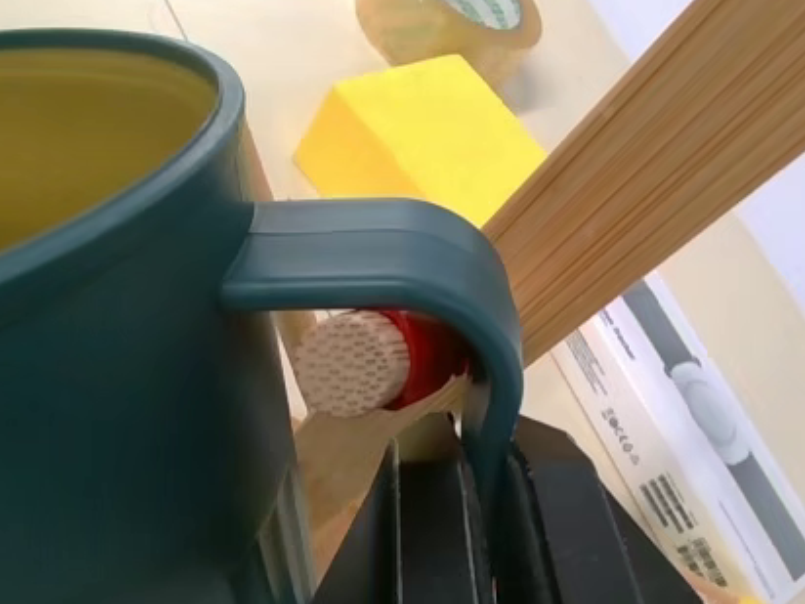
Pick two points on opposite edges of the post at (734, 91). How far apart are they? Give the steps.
Physical size: about 2.2 cm
Edge pixels: (679, 20), (788, 160)
Size in pixels = sqrt((788 - 679)^2 + (160 - 20)^2) = 177 px
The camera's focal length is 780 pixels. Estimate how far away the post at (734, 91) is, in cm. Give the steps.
Depth = focal length * physical size / size in pixels = 780 * 2.2 / 177 = 9.7 cm
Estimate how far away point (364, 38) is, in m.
0.44
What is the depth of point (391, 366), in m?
0.08
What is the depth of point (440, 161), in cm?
34.1
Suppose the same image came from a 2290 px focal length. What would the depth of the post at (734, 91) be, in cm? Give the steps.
Depth = focal length * physical size / size in pixels = 2290 * 2.2 / 177 = 28.5 cm
